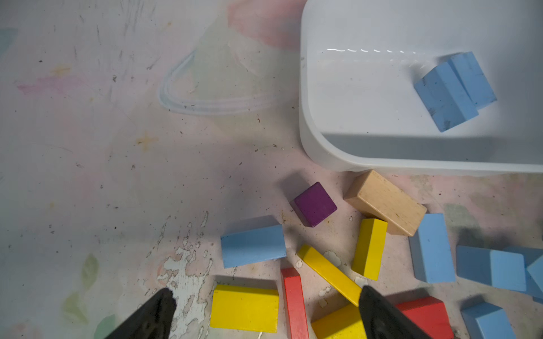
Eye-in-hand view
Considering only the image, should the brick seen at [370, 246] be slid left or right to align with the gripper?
left
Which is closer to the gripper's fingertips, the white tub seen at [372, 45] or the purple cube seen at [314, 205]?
the purple cube
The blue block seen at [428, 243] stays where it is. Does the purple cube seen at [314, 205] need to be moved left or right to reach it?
right
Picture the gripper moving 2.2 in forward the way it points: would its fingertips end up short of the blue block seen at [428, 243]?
yes
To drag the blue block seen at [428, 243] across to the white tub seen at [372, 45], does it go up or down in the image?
up
